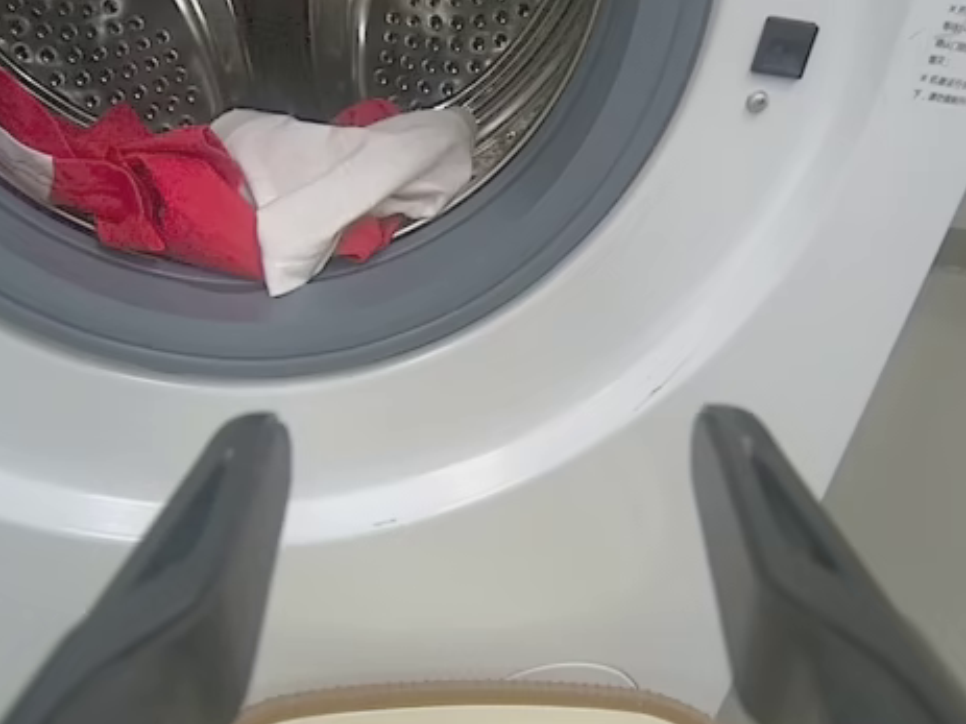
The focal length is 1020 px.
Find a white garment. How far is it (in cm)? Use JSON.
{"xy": [332, 174], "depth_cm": 47.8}
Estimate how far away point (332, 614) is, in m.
0.50
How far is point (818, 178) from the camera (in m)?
0.42
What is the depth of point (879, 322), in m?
0.46
